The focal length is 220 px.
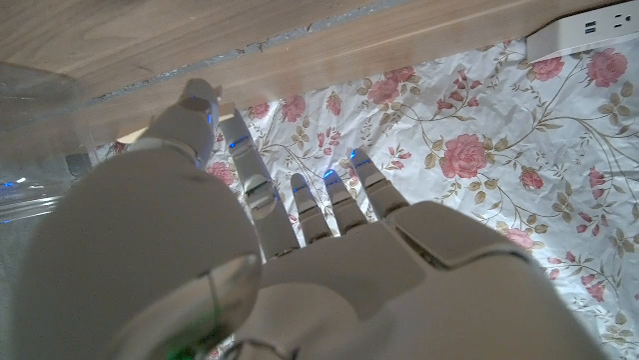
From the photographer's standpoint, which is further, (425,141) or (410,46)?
(425,141)

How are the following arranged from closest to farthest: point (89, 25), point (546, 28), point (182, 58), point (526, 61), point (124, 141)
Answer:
1. point (89, 25)
2. point (182, 58)
3. point (546, 28)
4. point (526, 61)
5. point (124, 141)

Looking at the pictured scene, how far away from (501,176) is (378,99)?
0.892ft

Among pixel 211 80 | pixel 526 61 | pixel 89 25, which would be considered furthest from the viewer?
pixel 526 61

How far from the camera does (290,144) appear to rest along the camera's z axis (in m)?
0.539

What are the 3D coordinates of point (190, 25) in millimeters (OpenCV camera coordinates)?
(-110, -130, 198)

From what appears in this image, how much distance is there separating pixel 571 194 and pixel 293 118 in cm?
56.9

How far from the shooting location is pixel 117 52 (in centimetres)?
21.9

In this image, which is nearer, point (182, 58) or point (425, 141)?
point (182, 58)

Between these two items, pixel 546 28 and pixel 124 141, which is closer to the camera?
pixel 546 28

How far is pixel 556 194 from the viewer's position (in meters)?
0.419

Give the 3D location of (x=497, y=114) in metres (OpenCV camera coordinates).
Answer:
(0.352, -0.124, 0.429)

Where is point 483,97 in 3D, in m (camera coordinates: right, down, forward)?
(0.330, -0.157, 0.435)

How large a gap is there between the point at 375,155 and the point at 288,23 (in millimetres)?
314

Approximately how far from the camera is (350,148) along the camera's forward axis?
0.496 m

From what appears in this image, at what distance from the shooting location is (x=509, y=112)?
0.427 m

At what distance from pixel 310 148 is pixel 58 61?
0.389m

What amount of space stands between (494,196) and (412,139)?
182mm

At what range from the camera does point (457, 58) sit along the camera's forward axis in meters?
0.445

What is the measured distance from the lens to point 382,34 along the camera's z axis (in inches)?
11.47

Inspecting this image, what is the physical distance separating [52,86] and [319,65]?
1.090ft

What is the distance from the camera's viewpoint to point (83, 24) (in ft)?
0.569

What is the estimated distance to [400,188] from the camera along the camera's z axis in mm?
481
